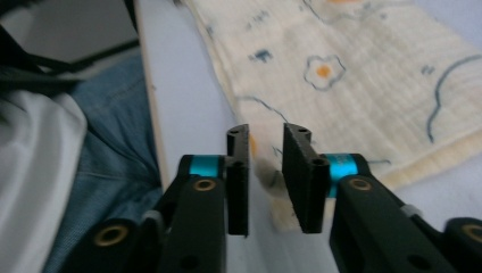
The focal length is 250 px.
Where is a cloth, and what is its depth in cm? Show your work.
Pixel: (351, 73)
Endpoints: (236, 116), (451, 30)
Size in the image = sqrt((451 - 236)**2 + (116 - 30)**2) = 232 px
Real size ~ 15.2 cm
Distance = focal length * real size / size in the image = 250 * 15.2 / 232 = 16.4 cm
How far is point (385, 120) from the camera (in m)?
0.138
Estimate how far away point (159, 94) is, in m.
0.193
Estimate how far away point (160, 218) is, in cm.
6.3
